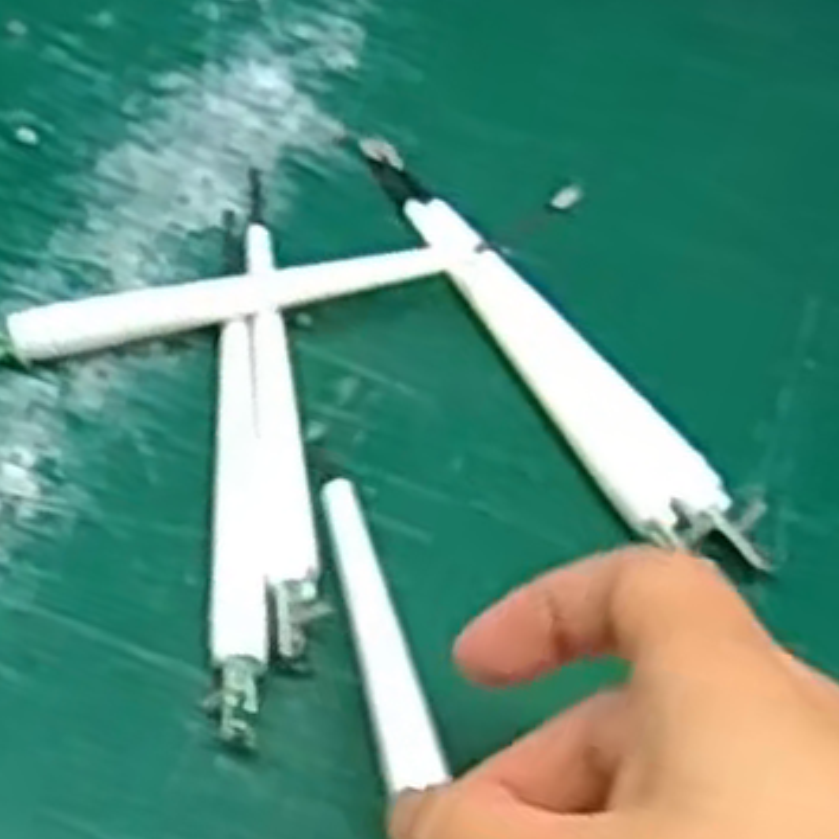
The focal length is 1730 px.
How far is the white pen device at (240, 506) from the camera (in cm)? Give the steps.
Opposite edges: (237, 319), (237, 749)
Real span ≈ 9.8 cm
Apparent span = 749 - 319 = 430 px
Depth = focal length × real span / apparent span = 1730 × 9.8 / 430 = 39.4 cm
